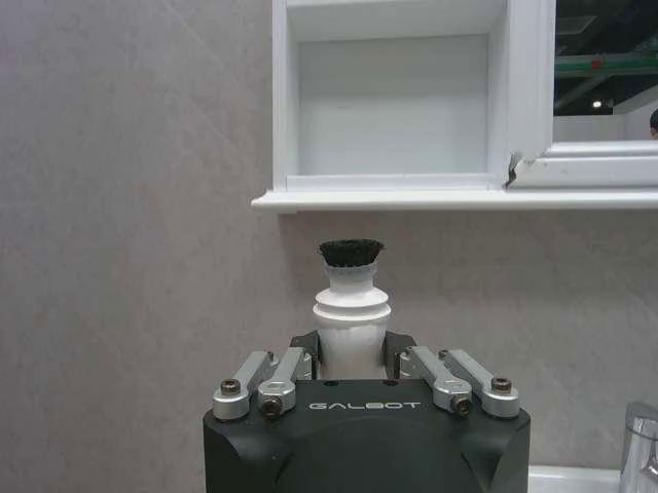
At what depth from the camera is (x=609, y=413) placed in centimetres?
56.9

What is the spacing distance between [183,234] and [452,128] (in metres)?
0.433

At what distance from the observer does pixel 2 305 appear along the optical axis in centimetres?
67.2

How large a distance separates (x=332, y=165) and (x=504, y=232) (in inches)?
10.41

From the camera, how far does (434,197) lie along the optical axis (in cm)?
46.1

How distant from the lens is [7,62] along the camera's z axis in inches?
25.57

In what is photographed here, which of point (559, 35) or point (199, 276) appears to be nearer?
point (559, 35)

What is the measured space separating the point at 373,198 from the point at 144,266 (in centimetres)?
39.5

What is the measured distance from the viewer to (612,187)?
451 mm

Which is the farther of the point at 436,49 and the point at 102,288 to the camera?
the point at 102,288

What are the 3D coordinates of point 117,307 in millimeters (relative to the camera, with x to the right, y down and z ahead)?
(-344, 90, 647)

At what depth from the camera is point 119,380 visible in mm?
654

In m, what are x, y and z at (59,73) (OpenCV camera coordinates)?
(-0.435, -0.287, 0.640)

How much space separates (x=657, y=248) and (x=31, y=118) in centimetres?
96.7

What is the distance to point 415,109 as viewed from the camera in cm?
57.5

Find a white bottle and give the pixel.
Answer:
[353,308]

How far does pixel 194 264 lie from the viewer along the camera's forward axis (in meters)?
0.628

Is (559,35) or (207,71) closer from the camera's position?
(559,35)
